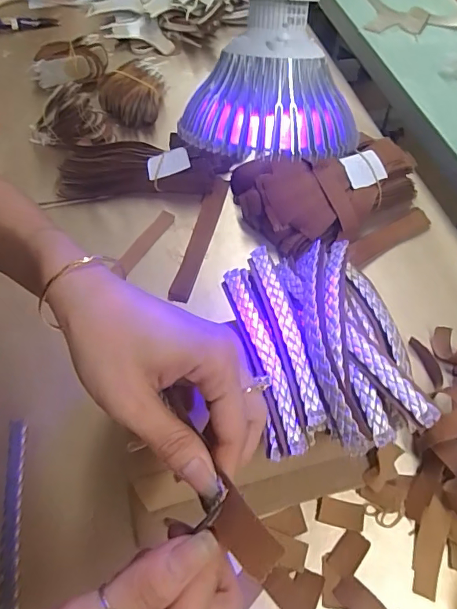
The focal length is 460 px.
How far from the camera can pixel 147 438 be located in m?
0.22

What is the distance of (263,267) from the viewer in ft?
1.15

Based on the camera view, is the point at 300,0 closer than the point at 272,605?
Yes

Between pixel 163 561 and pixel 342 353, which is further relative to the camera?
pixel 342 353

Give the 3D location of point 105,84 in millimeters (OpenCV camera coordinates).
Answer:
(-160, -287, 578)

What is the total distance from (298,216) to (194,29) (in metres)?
0.39

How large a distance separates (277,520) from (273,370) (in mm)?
138

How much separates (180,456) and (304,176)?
1.086 ft

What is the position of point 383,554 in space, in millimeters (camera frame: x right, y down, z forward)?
(116, 186, 367)

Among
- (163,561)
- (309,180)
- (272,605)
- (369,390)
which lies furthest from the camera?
(309,180)

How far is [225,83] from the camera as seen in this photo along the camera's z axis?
8.02 inches

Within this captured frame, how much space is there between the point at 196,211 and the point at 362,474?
12.44 inches

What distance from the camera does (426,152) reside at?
560 mm

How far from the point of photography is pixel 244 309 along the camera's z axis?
0.33 meters

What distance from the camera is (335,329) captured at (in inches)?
11.97

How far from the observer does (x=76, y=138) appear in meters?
0.55

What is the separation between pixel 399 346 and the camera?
325mm

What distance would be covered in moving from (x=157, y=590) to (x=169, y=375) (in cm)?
8.6

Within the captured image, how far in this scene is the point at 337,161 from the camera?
47.2cm

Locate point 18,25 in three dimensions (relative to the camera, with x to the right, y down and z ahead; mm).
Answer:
(-335, -446, 700)

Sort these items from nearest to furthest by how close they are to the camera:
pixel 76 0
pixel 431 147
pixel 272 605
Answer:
pixel 272 605 → pixel 431 147 → pixel 76 0

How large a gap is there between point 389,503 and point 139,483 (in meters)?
0.20

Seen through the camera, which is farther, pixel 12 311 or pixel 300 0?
pixel 12 311
